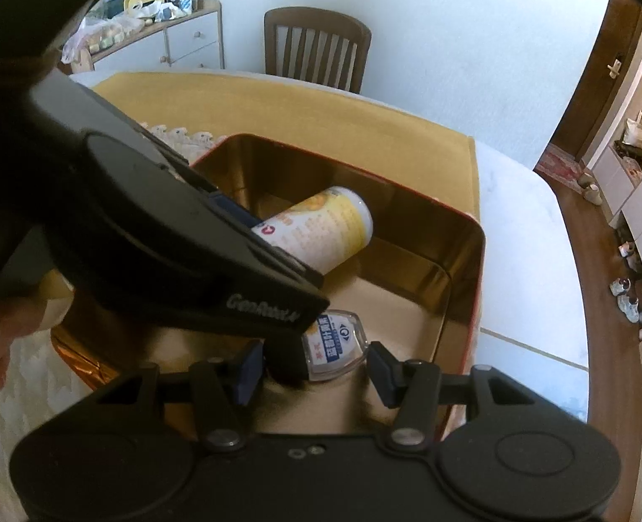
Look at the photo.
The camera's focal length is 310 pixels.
**Question:** Now find how far the spot at pixel (151, 33) is from the spot at pixel (426, 56). Give it in millimetres.
**Answer:** Around 867 millimeters, point to point.

**Question:** is the spot at pixel (395, 341) closer than 110 millimeters to the camera
**Answer:** No

**Question:** The spot at pixel (151, 33) is further than the spot at pixel (188, 398) by how much? Give it in millimetres.
**Answer:** I'd say 555 millimeters.

